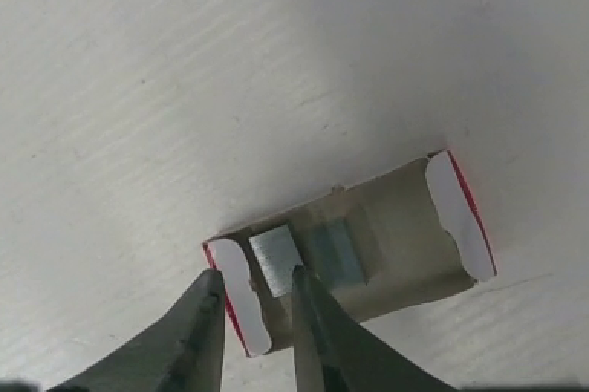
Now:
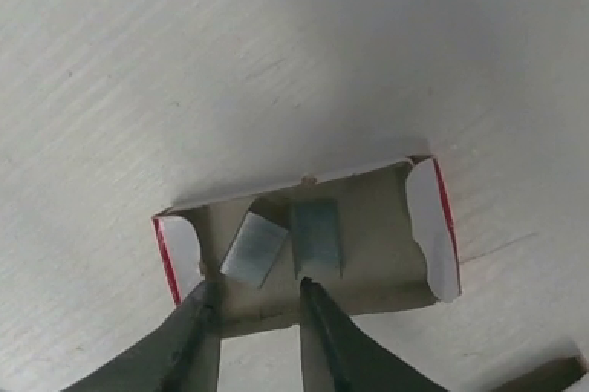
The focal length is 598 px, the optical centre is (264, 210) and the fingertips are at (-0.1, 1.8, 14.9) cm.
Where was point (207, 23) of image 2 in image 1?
[270, 51]
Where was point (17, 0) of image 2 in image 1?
[106, 12]
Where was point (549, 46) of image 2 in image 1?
[579, 102]
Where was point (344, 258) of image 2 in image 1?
[368, 267]
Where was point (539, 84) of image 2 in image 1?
[566, 134]
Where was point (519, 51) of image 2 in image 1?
[551, 101]
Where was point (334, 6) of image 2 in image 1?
[383, 49]
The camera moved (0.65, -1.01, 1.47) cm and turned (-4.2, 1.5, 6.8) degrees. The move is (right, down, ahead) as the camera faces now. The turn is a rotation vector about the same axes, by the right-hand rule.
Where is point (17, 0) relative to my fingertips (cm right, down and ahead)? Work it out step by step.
In image 1: (106, 12)
Lens distortion: small
Corrected for the turn = (106, 12) rotated by (4.2, -1.5, -6.8) degrees = (59, -18)
Disparity in x = 59 - 17 = 42 px
Pixels from centre = 59 - 264 = -205 px
Depth = (focal length * move right - pixels from centre * move ahead) / disparity = (598 * 0.65 - (-205) * 1.47) / 42 = (388.7 - (-301.35)) / 42 = 690.05 / 42 = 16.4 cm
Right of the camera = (x - centre x) * depth / focal length = (17 - 264) * 16.4 / 598 = -6.8 cm
Down from the camera = (y - centre y) * depth / focal length = (0 - 210) * 16.4 / 598 = -5.8 cm
From the fingertips = (right, down, depth) - fingertips = (-6.8, -5.8, 16.4) - (-0.1, 1.8, 14.9) = (-6.7, -7.6, 1.5) cm
Would the fingertips close on that exact spot? no
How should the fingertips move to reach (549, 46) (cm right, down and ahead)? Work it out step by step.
In image 1: (579, 102)
Lens distortion: small
Corrected for the turn = (579, 102) rotated by (4.2, -1.5, -6.8) degrees = (547, 22)
Disparity in y = 22 - 46 = -24 px
Pixels from centre = 22 - 210 = -188 px
Depth = (focal length * move down - pixels from centre * move ahead) / disparity = (598 * (-1.01) - (-188) * 1.47) / (-24) = (-603.98 - (-276.36)) / (-24) = -327.62 / (-24) = 13.7 cm
Right of the camera = (x - centre x) * depth / focal length = (549 - 264) * 13.7 / 598 = 6.5 cm
Down from the camera = (y - centre y) * depth / focal length = (46 - 210) * 13.7 / 598 = -3.8 cm
From the fingertips = (right, down, depth) - fingertips = (6.5, -3.8, 13.7) - (-0.1, 1.8, 14.9) = (6.6, -5.6, -1.2) cm
Would the fingertips close on that exact spot? no
